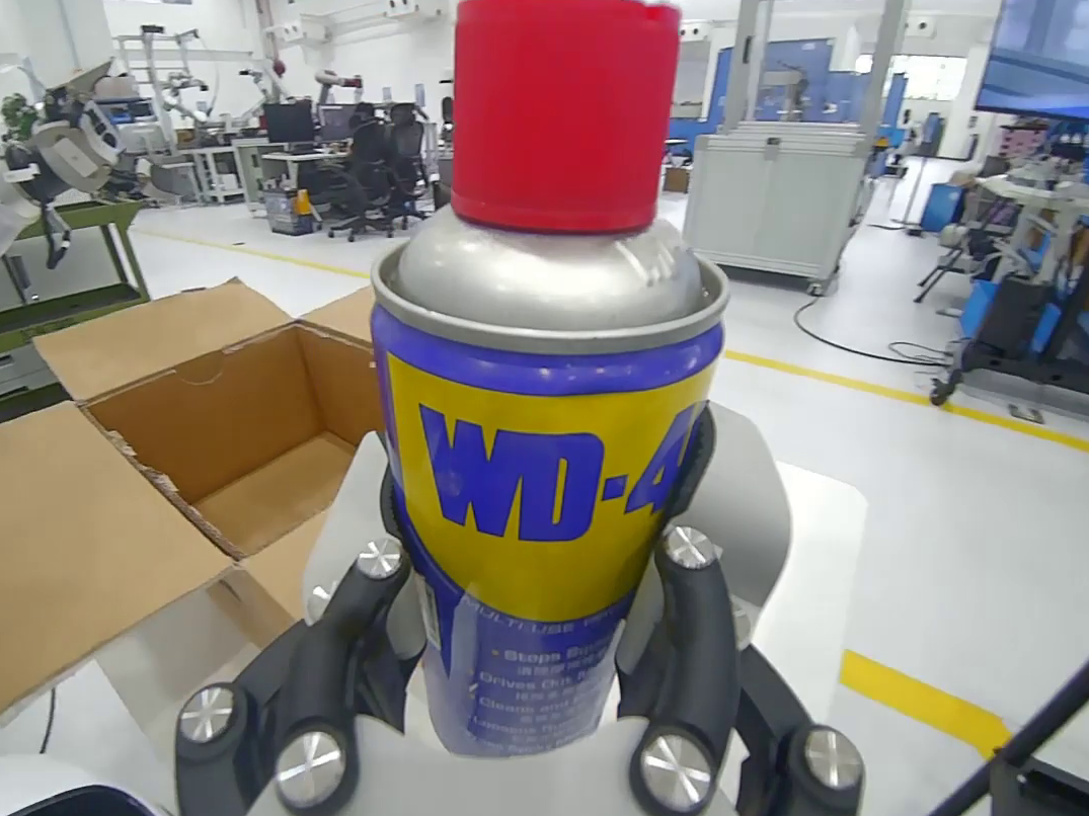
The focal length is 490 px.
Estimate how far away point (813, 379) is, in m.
2.103
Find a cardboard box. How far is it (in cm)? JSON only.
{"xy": [196, 458], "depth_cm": 51.7}
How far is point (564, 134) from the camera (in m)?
0.063
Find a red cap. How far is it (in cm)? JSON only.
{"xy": [565, 83], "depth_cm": 6.0}
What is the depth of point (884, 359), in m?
2.248
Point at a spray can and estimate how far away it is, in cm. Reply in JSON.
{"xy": [547, 328], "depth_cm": 6.8}
